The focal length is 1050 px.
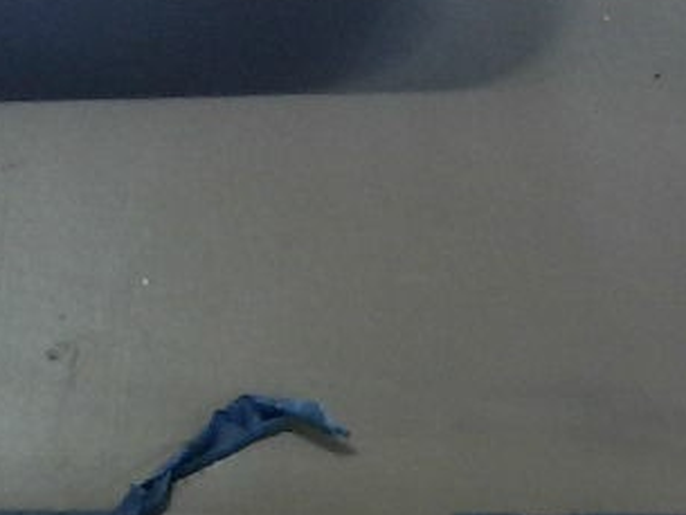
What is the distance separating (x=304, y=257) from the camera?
0.205 metres

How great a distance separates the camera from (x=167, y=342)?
191mm

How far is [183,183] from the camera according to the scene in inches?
8.31

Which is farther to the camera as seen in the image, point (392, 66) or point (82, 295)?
point (392, 66)

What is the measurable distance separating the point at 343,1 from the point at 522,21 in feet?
0.136

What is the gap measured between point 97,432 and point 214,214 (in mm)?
52

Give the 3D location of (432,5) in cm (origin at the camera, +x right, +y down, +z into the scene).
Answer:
(2.0, -5.8, 24.6)

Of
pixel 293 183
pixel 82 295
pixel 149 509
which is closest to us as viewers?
pixel 149 509

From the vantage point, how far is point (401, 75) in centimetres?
23.3

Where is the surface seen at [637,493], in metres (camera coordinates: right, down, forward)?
(0.051, 0.041, 0.186)

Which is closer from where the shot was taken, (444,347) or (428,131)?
(444,347)

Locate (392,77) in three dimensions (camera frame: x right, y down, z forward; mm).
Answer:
(11, -39, 233)

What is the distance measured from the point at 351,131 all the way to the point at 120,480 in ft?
0.295

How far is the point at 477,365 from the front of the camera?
0.196 meters

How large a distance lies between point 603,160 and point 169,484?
11.5cm

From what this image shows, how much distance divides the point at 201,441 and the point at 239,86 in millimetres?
83

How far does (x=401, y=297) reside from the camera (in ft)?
0.664

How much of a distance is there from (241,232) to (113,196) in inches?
1.06

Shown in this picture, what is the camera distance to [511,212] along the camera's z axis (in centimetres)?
21.7

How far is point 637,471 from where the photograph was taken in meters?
0.189

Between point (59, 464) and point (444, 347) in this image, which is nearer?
point (59, 464)

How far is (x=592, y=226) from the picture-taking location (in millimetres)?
217

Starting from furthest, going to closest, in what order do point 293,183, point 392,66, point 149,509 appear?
point 392,66, point 293,183, point 149,509
